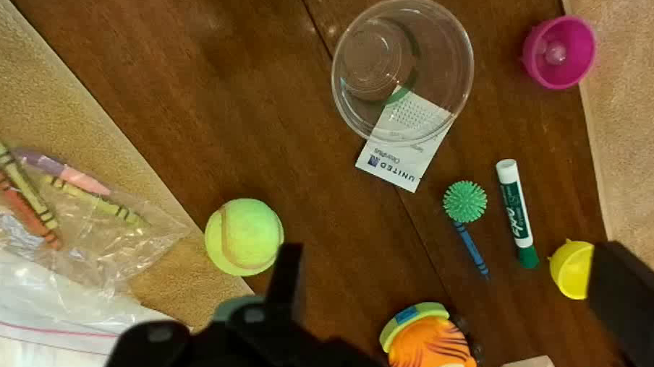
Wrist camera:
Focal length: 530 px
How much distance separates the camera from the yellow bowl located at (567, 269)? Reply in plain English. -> The scene depth at the yellow bowl located at (567, 269) is 53.2 centimetres.
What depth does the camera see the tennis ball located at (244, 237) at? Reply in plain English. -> The distance between the camera and the tennis ball located at (244, 237) comes out to 41.6 centimetres.
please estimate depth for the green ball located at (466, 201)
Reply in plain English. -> Seen from the camera, the green ball located at (466, 201) lies at a depth of 47.3 centimetres.
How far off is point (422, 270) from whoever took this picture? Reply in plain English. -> In this image, the depth of point (422, 270) is roughly 52.5 centimetres.
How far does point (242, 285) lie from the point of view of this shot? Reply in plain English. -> The distance from the camera to point (242, 285) is 49.1 centimetres.
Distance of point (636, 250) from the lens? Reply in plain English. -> Point (636, 250) sits 56.1 centimetres from the camera.
